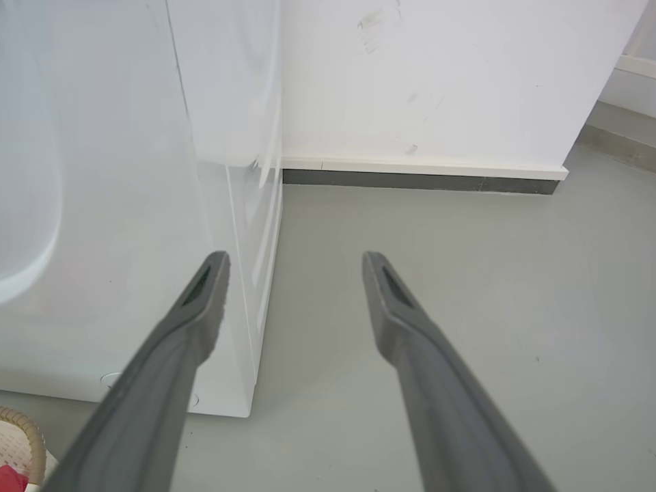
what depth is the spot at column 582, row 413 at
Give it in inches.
20.0 inches.
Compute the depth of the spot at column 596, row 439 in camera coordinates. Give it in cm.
48.1 centimeters.
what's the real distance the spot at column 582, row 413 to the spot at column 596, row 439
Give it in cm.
3.7 centimeters.
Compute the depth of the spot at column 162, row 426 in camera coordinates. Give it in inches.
2.4 inches.
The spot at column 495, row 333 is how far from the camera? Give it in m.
0.597 meters.
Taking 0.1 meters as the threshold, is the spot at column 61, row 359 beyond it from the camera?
Yep.
